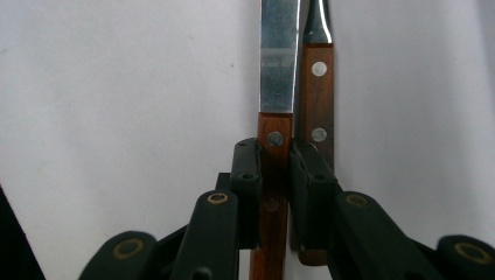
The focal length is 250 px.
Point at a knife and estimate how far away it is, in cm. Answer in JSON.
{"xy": [278, 76], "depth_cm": 8.7}
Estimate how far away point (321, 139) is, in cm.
10.5
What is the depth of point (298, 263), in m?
0.11
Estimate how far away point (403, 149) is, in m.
0.11
